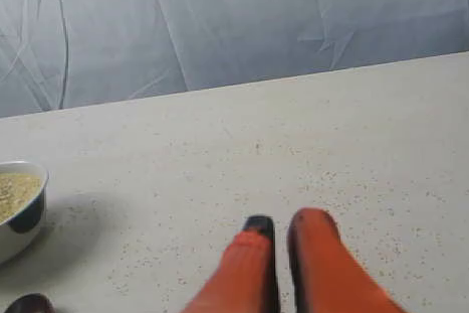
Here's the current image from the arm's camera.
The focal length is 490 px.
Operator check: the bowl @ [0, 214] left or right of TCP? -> left
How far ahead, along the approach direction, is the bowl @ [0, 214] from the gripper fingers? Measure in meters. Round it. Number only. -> 0.30
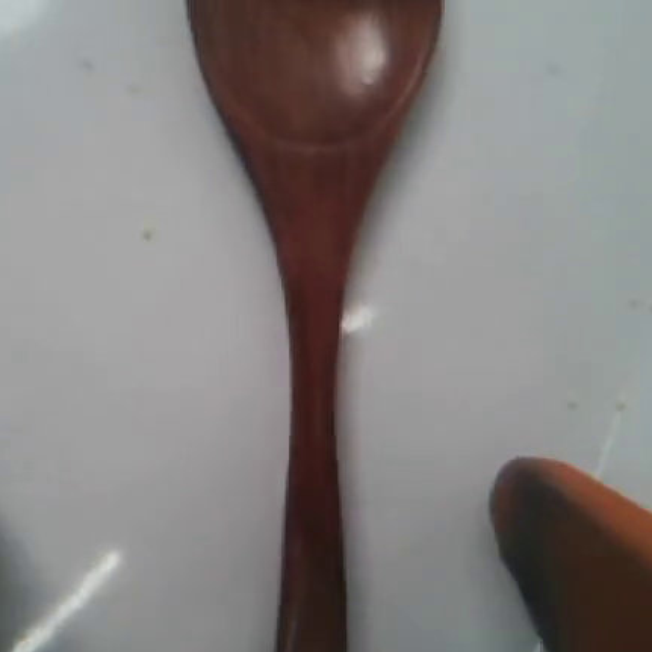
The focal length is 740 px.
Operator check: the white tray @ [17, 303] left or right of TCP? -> left
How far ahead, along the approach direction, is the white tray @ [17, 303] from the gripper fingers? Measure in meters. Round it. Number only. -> 0.03
